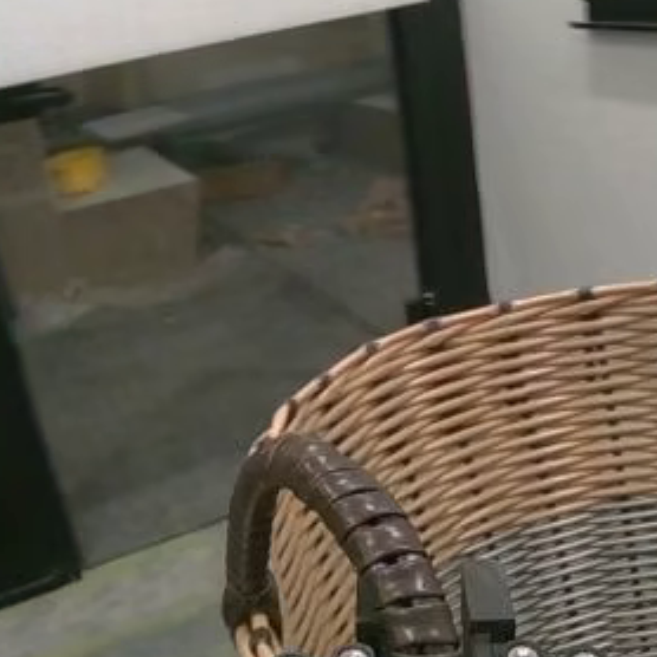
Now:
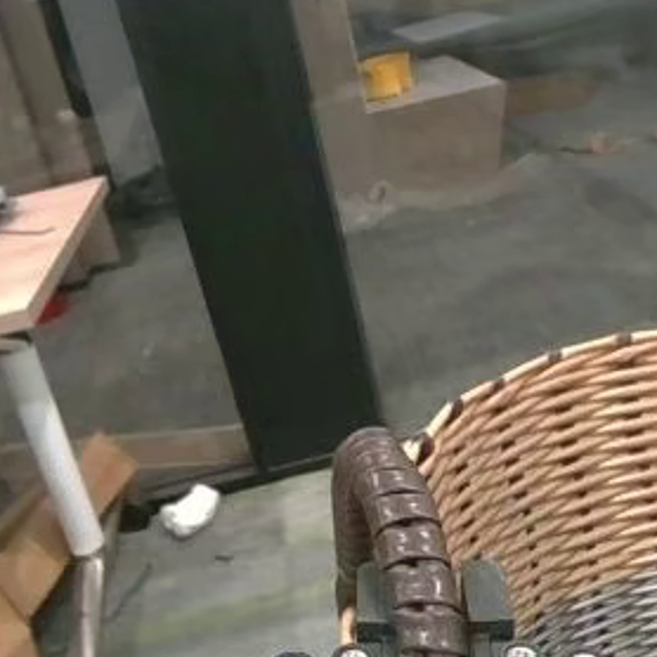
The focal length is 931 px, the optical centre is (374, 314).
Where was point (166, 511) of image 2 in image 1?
out of view
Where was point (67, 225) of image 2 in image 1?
out of view
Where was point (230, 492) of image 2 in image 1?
out of view
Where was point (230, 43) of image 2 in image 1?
out of view
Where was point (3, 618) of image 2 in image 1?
out of view
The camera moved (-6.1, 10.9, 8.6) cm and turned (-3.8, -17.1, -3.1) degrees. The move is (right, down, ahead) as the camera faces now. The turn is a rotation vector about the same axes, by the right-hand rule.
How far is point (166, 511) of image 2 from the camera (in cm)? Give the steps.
In image 1: out of view, so can't triangulate
Estimated depth ≈ 189.5 cm
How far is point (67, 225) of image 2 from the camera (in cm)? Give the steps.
In image 1: out of view, so can't triangulate
Estimated depth ≈ 139.4 cm
